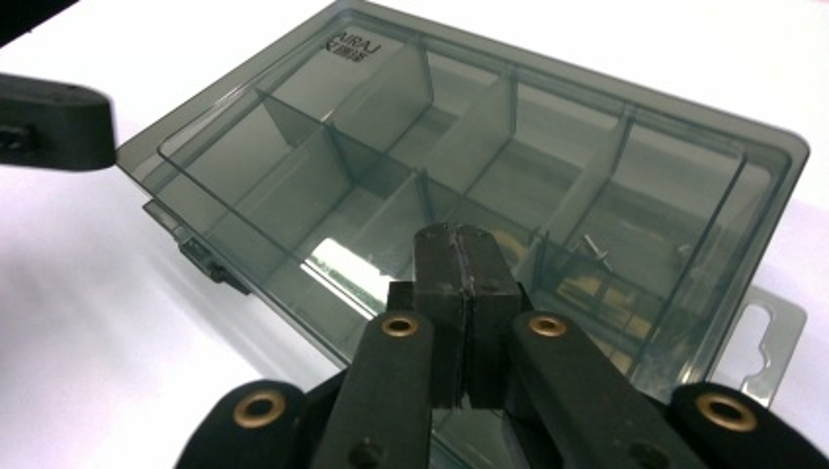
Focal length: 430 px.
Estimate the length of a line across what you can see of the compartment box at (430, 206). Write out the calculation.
Actual size: about 21.9 cm
Opposite edges: (159, 122), (736, 302)
Size in pixels = sqrt((736 - 159)^2 + (302 - 122)^2) = 604 px
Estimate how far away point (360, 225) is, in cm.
19.3
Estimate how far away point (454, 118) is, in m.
0.218
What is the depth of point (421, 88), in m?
0.211
